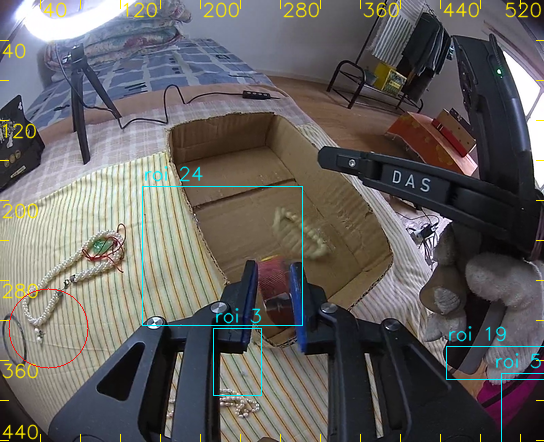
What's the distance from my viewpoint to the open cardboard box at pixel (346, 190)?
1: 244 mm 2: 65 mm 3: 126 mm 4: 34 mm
1: 244 mm
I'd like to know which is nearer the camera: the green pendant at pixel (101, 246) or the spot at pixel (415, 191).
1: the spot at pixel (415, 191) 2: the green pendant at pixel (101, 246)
1: the spot at pixel (415, 191)
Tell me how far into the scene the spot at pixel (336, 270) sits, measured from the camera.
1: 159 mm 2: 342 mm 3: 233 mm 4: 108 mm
3: 233 mm
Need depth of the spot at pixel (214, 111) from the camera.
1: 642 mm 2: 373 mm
2: 373 mm
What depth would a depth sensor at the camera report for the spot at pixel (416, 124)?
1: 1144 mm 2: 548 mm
1: 1144 mm
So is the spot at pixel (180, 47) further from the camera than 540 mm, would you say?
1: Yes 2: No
1: Yes
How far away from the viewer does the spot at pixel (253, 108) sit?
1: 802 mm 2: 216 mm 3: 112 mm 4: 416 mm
4: 416 mm
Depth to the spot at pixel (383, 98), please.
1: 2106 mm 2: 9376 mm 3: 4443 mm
1: 2106 mm
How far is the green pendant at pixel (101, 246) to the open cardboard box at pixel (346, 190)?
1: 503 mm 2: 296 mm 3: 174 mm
2: 296 mm
